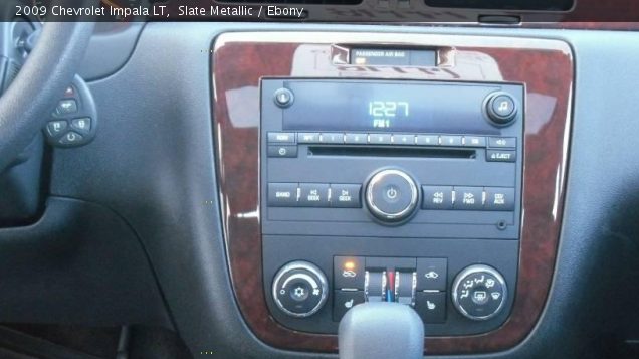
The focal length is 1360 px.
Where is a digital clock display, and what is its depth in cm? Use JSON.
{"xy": [387, 107], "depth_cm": 101.0}
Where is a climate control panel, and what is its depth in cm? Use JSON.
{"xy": [390, 279], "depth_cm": 101.0}
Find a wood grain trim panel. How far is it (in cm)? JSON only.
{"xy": [468, 61], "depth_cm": 101.7}
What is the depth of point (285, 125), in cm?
100.8
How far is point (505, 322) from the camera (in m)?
1.029
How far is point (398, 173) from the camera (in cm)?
100.2
